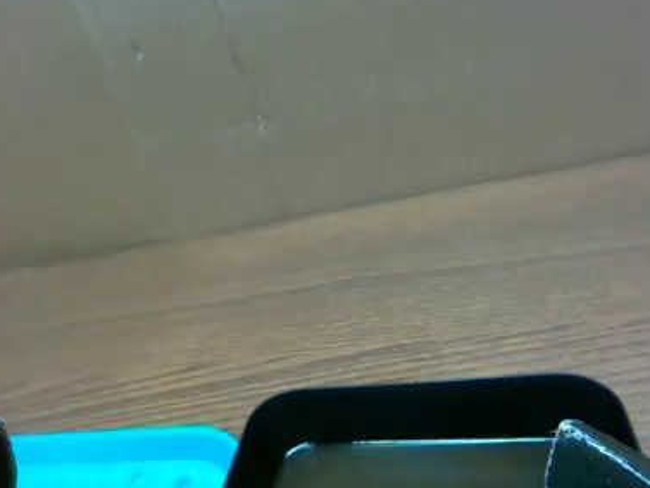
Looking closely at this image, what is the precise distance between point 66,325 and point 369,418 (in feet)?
1.24

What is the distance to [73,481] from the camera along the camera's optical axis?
13.91 inches

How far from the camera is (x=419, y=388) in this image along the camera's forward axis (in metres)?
0.30

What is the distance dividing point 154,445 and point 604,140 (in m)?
0.49

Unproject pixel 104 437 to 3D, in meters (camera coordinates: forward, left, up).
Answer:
(0.368, 0.150, -0.132)

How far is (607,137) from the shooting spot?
566mm

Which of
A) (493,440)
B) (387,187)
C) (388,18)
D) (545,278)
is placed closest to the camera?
(493,440)

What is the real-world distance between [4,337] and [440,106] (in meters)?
0.51

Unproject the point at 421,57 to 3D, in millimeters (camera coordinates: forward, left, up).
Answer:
(544, -91, 178)

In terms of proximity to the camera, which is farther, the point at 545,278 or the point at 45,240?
the point at 45,240

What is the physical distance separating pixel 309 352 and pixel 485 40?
33.2 cm

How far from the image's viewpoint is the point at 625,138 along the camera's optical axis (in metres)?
0.56

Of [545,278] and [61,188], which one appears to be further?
[61,188]

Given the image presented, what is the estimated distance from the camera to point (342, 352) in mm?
413

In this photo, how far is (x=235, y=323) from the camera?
0.48 m

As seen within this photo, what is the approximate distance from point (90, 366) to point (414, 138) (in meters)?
0.38

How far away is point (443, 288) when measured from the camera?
452 mm

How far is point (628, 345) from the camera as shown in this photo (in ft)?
1.16

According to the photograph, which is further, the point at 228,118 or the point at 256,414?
the point at 228,118

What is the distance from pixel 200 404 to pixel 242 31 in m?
0.36

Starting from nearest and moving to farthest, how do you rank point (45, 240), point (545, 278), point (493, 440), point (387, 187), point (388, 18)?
point (493, 440) < point (545, 278) < point (388, 18) < point (387, 187) < point (45, 240)

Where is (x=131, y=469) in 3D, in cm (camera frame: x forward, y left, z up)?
(35.1, 12.5, -14.6)

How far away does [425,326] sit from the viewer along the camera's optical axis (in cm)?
41.5
